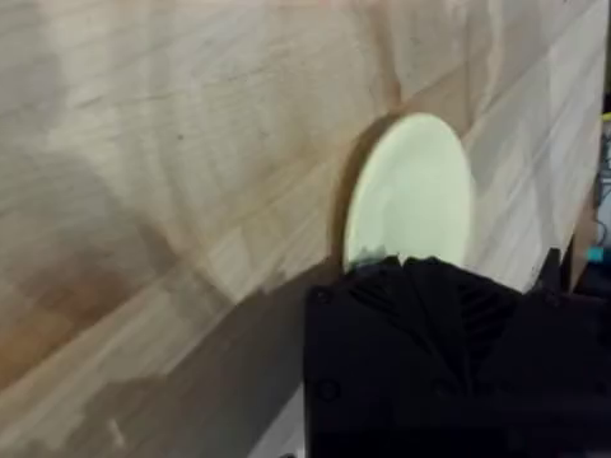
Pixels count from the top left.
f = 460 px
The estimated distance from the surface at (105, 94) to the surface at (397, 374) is 11 centimetres.
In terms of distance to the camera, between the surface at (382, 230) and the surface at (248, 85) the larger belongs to the surface at (382, 230).
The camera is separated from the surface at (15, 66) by 9 centimetres.
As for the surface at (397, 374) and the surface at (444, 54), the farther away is the surface at (444, 54).
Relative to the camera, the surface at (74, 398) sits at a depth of 11 centimetres.
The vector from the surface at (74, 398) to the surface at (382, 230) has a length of 13 centimetres.
